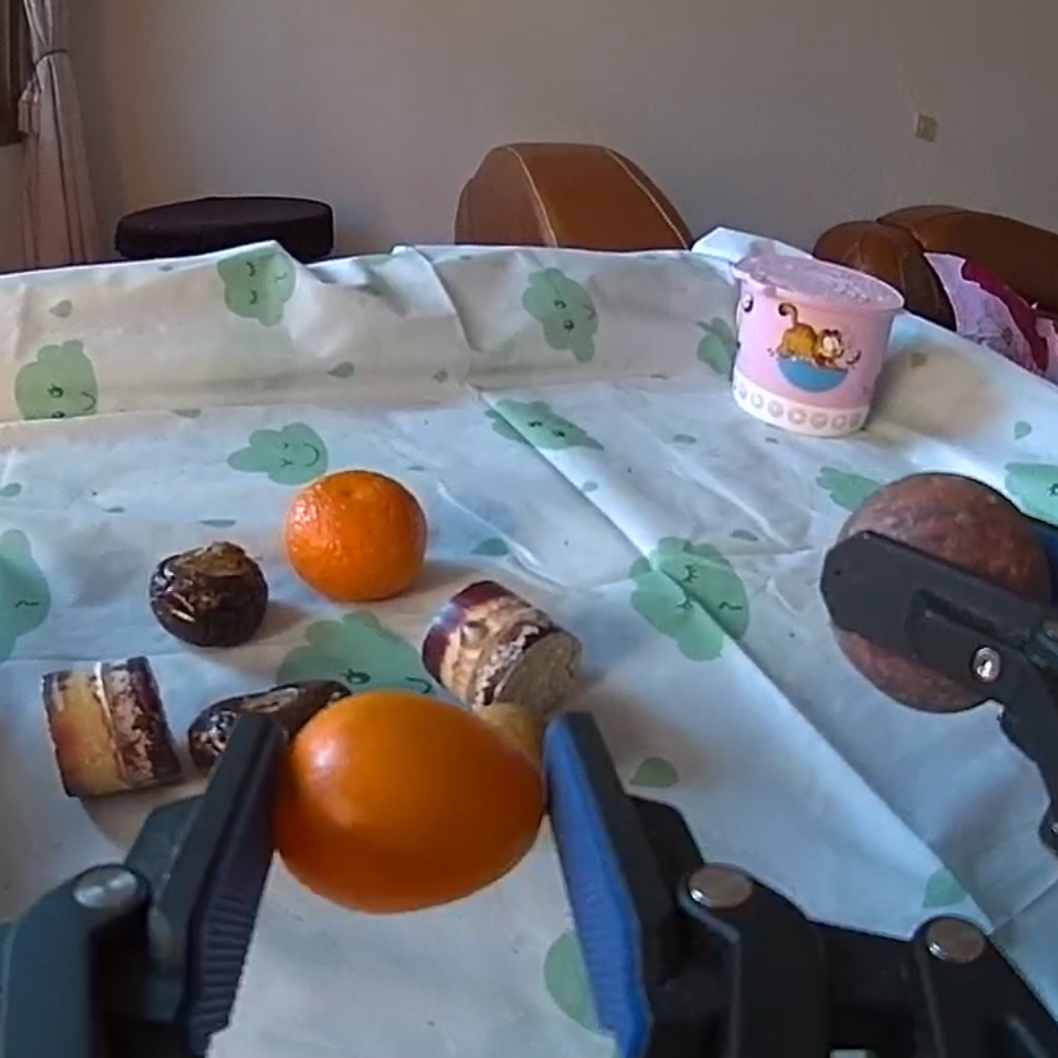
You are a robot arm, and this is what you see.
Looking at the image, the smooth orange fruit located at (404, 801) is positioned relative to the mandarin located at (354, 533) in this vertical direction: down.
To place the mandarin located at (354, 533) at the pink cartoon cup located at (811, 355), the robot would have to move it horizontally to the right in the image.
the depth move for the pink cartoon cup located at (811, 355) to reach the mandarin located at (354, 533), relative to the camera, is closer
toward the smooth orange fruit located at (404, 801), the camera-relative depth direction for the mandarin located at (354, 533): closer
